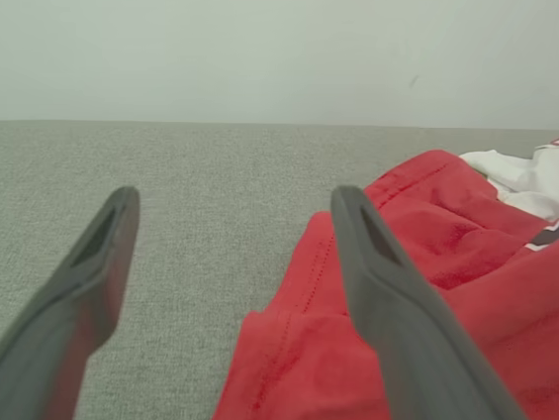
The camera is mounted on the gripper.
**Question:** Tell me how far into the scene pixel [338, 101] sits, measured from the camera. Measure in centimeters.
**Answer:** 65

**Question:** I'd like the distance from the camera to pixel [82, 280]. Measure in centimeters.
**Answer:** 8

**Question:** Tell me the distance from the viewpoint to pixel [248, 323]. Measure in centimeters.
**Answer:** 20

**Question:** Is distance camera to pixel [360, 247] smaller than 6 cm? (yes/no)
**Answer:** no

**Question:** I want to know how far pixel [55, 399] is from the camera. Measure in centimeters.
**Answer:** 6

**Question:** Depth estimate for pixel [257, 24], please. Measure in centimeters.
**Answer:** 58

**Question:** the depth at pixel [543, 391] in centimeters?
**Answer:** 22

